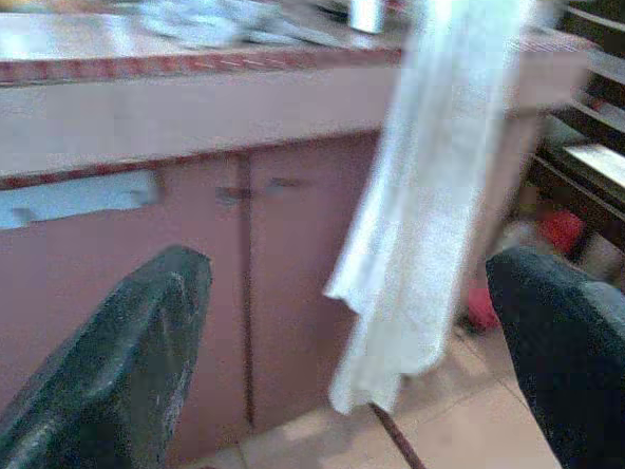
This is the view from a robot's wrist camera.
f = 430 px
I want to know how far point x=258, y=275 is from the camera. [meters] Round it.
approx. 0.57 metres
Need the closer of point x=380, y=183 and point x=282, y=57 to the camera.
point x=282, y=57
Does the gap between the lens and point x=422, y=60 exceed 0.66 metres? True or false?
false
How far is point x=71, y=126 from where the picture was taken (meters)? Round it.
approx. 0.31 metres
